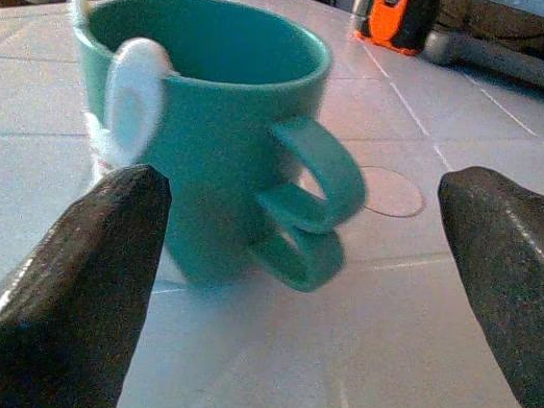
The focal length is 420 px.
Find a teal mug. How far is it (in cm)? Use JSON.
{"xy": [222, 119], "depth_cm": 11.6}
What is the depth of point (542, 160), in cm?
30.7
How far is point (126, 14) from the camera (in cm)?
15.5
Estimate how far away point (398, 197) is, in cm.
23.4
